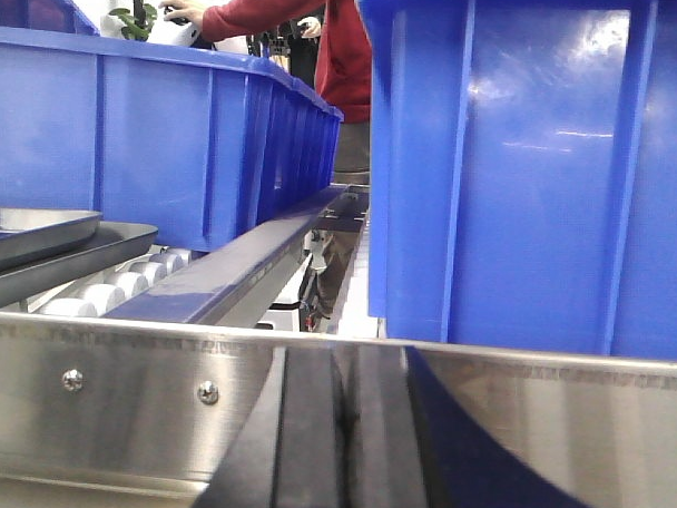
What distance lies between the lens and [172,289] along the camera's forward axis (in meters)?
0.293

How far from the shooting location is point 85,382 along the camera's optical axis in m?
0.227

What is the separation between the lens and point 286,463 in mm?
78

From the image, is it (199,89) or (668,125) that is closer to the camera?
(668,125)

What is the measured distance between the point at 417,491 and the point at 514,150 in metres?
0.175

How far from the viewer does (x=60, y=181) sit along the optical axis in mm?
503

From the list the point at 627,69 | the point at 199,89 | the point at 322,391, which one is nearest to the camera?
the point at 322,391

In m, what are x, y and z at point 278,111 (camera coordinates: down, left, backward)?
(-0.143, 0.060, -0.545)

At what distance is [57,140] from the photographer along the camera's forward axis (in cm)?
49.4

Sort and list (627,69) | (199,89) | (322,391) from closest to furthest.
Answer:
(322,391)
(627,69)
(199,89)

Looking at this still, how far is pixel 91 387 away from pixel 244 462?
175 millimetres

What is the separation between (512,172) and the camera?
221 mm

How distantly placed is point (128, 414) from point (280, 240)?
230mm

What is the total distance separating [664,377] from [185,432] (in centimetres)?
17.7

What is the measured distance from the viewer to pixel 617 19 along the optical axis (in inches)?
7.96

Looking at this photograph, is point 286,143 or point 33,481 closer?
point 33,481

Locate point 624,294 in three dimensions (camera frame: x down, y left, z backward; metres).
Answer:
(0.017, -0.117, -0.227)

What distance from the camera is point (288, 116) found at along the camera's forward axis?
597mm

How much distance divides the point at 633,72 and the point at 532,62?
0.121 ft

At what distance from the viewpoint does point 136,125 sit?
483 mm

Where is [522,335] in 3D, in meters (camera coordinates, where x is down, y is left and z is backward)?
(0.035, -0.079, -0.237)

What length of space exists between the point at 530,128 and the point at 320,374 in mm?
161

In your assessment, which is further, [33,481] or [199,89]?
[199,89]
